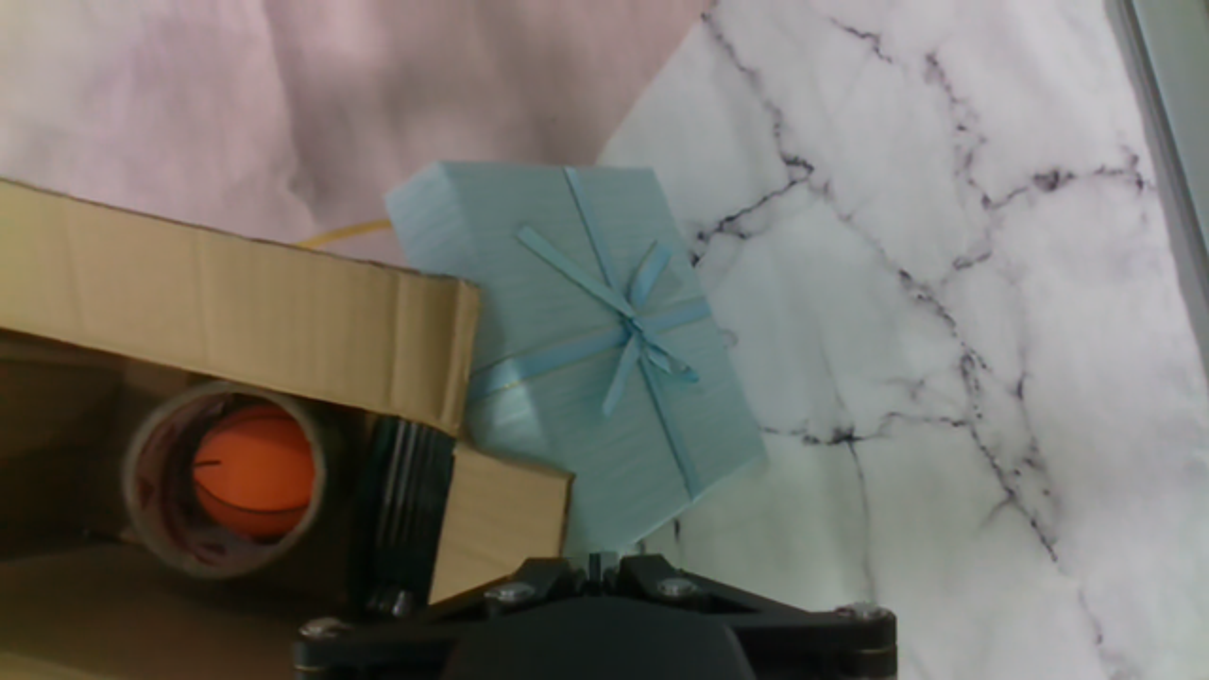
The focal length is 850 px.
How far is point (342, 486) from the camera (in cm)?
39.4
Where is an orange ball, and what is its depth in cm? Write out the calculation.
Position in the image: (254, 463)
Edge pixels: (254, 407), (254, 537)
Size in the image = 537 - 407 = 130 px
Real size: about 5.8 cm
Distance = focal length * real size / size in the image = 850 * 5.8 / 130 = 37.9 cm
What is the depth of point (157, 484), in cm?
38.1
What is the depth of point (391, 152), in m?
0.44
